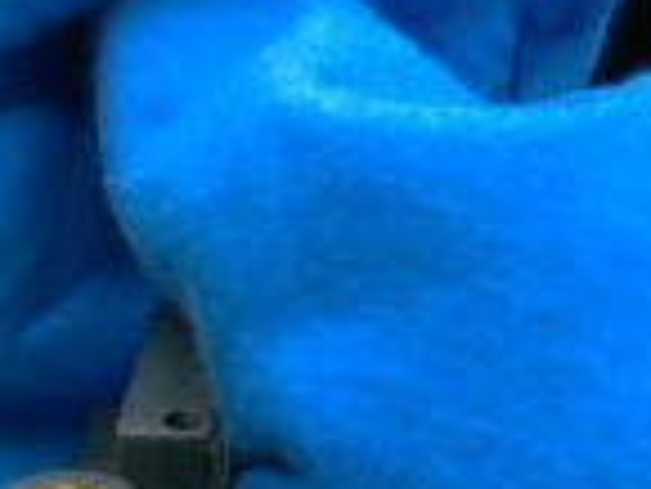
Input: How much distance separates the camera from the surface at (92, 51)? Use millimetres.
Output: 94 mm
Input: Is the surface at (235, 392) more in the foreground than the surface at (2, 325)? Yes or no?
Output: Yes
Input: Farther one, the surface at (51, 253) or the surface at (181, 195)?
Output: The surface at (51, 253)
